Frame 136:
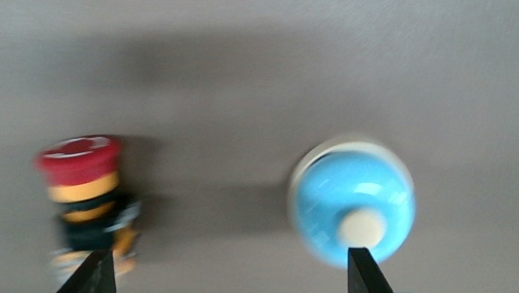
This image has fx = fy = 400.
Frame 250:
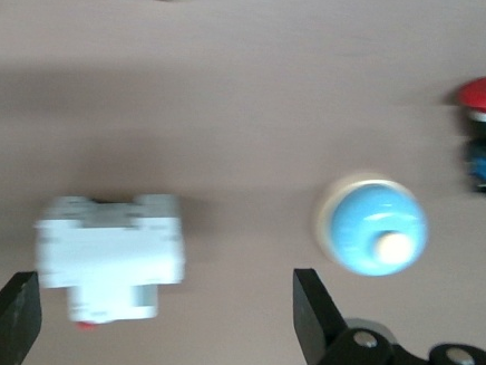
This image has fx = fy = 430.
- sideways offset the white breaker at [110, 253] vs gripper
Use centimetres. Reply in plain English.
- Something like 3.6 cm left.
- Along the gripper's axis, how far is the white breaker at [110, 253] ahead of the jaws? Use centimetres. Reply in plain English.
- Estimated 8.1 cm.
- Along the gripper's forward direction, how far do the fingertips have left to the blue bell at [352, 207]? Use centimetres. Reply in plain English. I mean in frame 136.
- 2.3 cm in the pointing direction.
